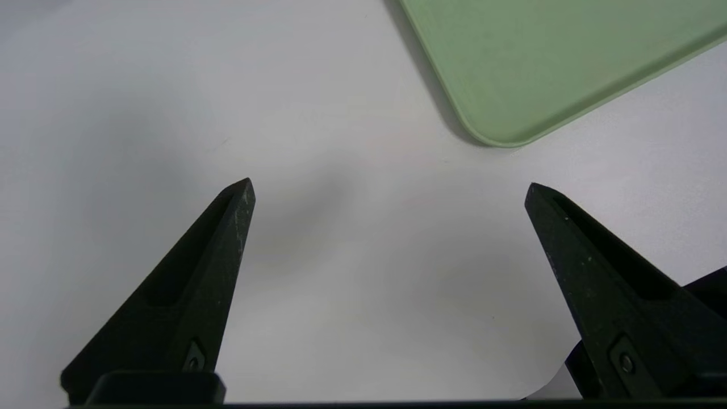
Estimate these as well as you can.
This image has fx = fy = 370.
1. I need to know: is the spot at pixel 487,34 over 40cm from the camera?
no
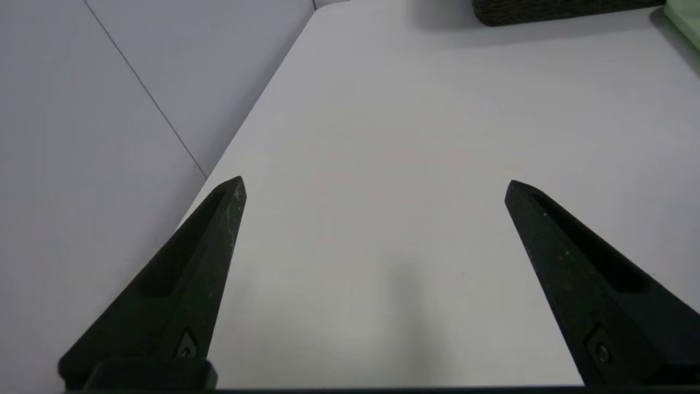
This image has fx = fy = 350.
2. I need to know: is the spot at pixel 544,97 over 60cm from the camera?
no
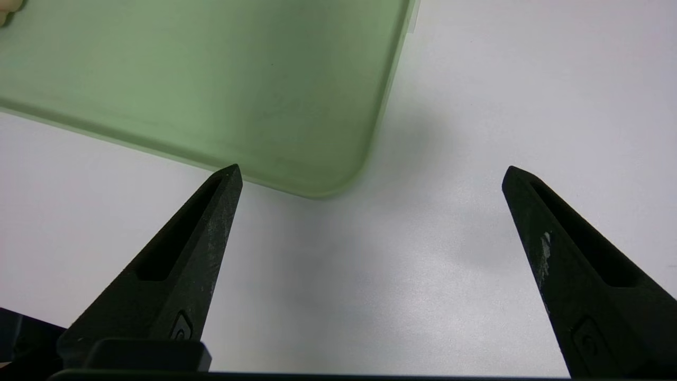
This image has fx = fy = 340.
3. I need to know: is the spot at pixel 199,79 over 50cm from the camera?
no
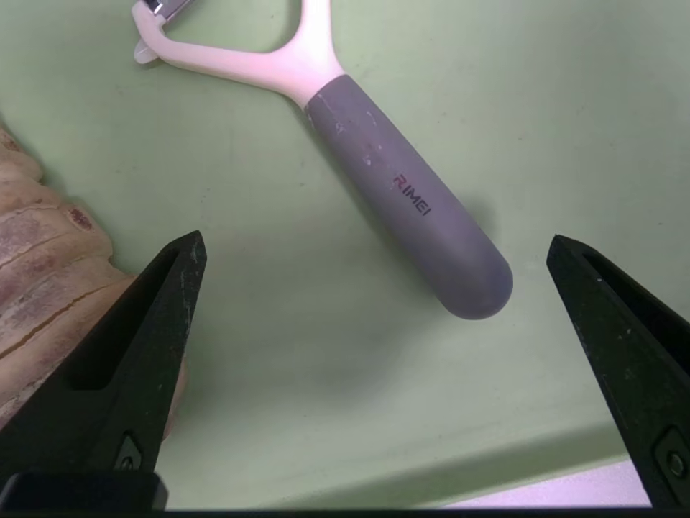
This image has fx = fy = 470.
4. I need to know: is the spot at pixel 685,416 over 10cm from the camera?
no
